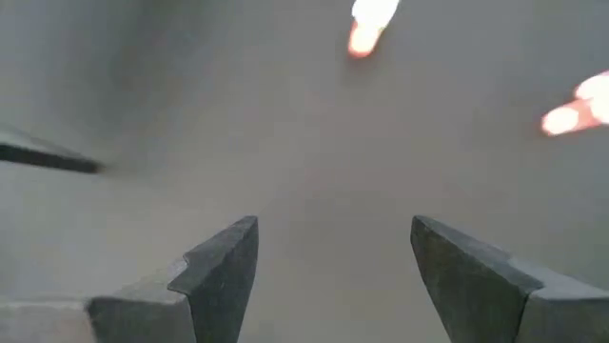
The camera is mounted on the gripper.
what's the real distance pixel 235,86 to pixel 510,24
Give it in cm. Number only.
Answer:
26.7
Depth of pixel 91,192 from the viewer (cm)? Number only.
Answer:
27.2
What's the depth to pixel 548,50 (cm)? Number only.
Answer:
29.0
